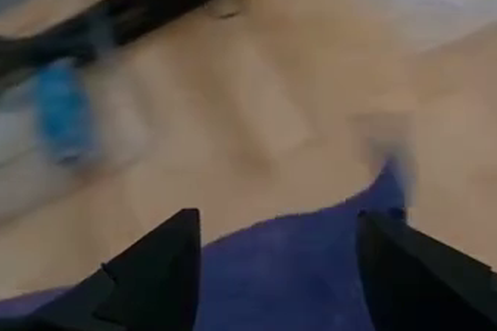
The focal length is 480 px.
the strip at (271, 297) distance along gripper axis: 7.8 inches
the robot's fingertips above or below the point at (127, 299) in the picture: above
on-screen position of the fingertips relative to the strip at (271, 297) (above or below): above
